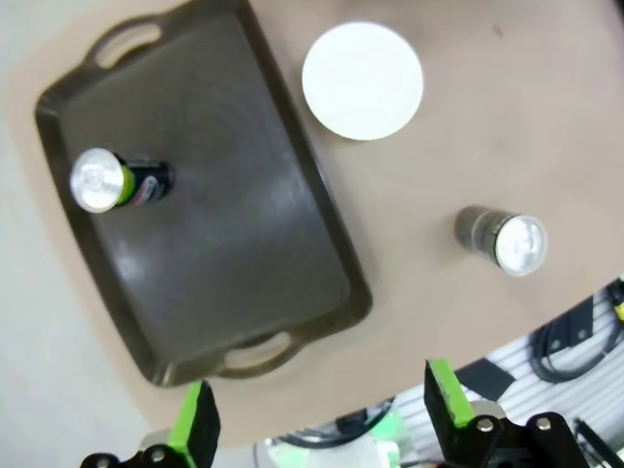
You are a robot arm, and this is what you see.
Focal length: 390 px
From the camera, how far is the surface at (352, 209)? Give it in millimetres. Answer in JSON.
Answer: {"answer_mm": 409}
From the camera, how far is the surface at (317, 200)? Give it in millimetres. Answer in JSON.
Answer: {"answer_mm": 402}
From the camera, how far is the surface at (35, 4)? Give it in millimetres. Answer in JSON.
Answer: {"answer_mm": 362}
